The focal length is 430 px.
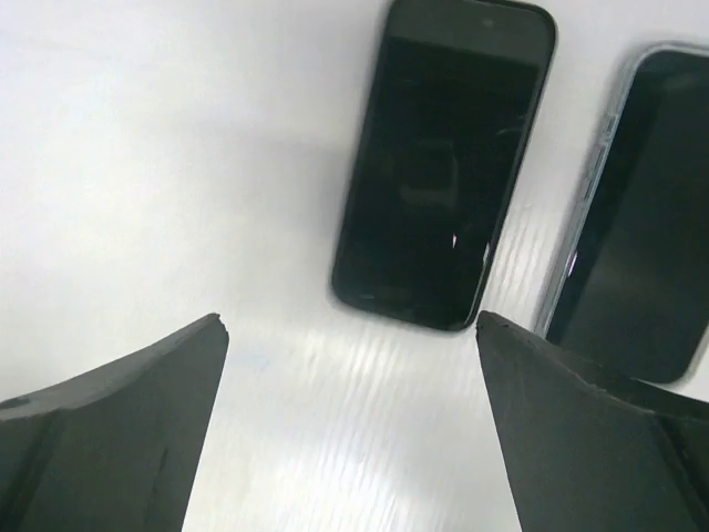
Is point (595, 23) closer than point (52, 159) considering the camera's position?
Yes

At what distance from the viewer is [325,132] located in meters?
0.216

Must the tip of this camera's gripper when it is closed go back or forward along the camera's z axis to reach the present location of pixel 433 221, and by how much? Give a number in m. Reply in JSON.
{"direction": "forward", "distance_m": 0.062}

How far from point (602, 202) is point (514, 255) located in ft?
0.151

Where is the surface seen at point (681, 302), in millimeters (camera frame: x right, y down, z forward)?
(157, 14, 206)

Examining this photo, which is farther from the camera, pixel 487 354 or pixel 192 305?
pixel 192 305

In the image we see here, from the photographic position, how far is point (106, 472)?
7.8cm

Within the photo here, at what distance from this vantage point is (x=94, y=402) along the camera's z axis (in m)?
0.076

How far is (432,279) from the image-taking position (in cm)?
21.9

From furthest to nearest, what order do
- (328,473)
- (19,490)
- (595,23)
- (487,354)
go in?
(328,473) > (595,23) > (487,354) > (19,490)

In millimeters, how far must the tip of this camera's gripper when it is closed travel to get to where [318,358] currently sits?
102

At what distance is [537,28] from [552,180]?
0.067m

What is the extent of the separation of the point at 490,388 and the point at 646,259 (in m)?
0.125

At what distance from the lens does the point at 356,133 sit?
214 mm

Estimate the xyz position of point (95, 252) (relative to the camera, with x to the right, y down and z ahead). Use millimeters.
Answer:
(-149, -11, 246)

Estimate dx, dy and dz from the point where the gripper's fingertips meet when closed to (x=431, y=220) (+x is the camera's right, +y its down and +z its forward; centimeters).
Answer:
(3.8, -4.3, 6.2)

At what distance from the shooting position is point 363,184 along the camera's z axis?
213mm

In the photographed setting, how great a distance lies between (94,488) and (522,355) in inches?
3.78

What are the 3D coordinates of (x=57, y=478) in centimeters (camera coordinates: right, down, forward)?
(-4.6, 3.2, 6.6)

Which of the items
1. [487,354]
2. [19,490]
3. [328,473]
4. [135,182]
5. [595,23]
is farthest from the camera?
[328,473]

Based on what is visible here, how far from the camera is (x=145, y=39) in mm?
216

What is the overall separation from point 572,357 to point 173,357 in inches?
3.80

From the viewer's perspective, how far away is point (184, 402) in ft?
0.369

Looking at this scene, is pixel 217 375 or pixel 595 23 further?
pixel 595 23

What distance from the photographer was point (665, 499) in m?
0.062

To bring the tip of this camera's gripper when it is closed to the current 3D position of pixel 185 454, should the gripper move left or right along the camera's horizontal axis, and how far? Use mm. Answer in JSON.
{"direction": "left", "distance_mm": 44}

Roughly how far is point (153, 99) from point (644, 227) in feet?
0.824
